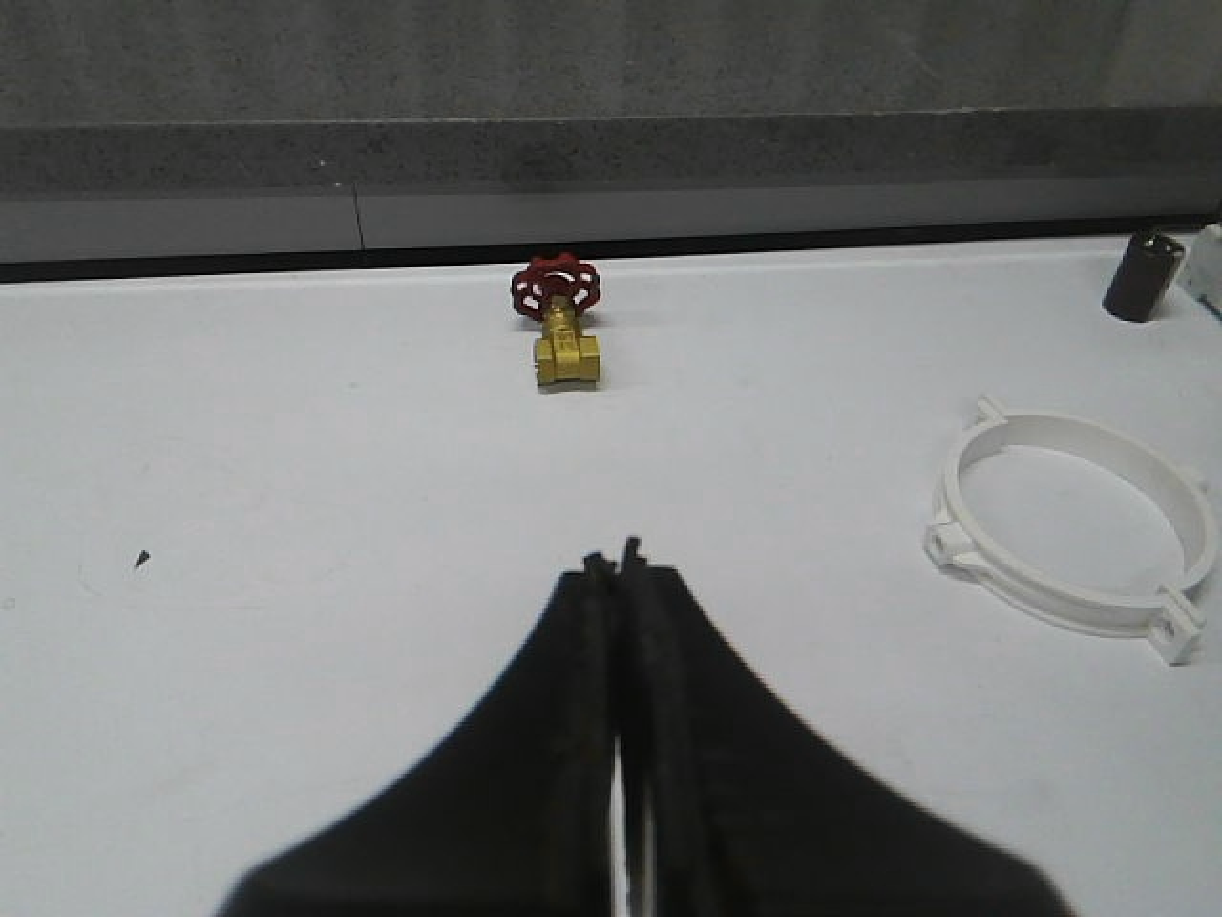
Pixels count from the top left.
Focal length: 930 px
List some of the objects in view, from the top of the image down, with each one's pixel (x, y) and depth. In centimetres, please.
1. black cylinder: [1142, 277], 56.1 cm
2. brass valve with red handle: [554, 293], 53.2 cm
3. white plastic part: [1167, 618], 39.1 cm

